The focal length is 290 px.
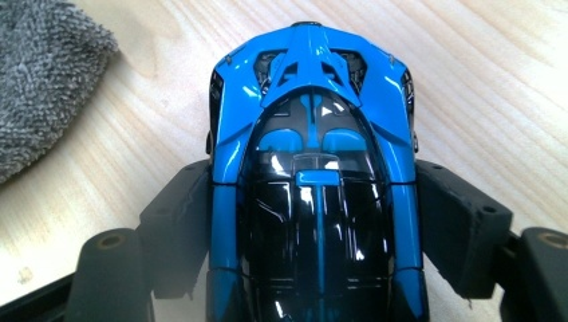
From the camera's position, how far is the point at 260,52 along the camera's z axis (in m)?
0.091

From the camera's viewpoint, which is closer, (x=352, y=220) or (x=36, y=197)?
(x=352, y=220)

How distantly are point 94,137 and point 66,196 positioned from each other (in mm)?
27

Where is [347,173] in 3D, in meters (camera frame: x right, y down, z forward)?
(0.017, 0.003, 0.076)

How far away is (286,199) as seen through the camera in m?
0.074

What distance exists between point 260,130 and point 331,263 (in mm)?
40

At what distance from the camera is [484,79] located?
125 millimetres

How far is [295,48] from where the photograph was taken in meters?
0.090

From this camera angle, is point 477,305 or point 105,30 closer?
point 477,305

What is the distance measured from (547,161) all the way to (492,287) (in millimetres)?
80

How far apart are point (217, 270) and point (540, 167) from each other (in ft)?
0.418

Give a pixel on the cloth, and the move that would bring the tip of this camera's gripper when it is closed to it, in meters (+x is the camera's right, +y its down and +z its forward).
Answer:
[47,74], offset (-0.100, -0.040, 0.000)

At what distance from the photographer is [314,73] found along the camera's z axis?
0.086 m

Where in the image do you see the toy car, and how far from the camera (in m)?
(311, 195), 0.073 m

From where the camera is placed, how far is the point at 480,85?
0.125 m

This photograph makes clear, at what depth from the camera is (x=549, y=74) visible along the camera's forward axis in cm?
12.4

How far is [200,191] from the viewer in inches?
2.98

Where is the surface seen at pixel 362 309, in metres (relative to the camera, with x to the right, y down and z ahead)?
(0.019, 0.036, 0.070)

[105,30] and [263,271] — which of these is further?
[105,30]
